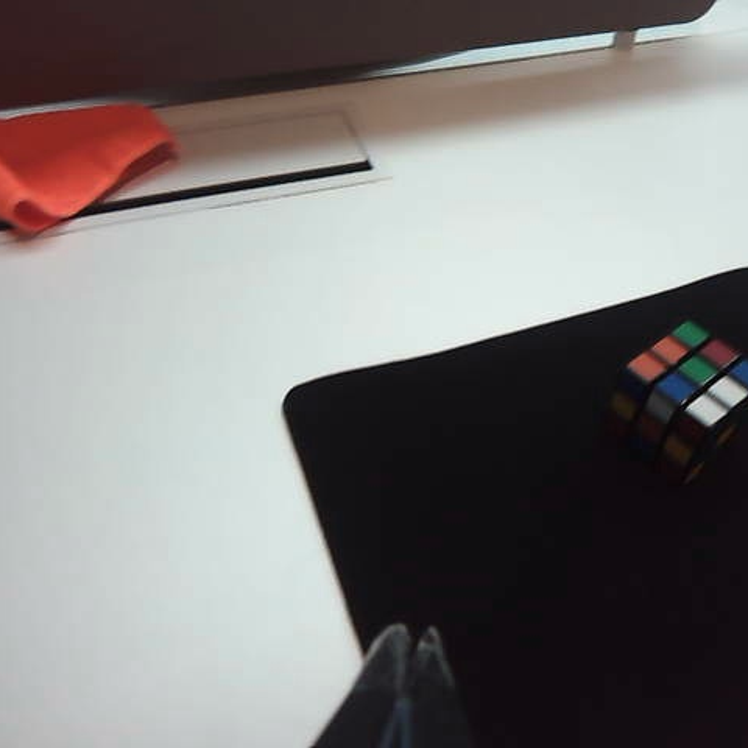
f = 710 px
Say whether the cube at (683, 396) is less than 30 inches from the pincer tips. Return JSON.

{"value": true}

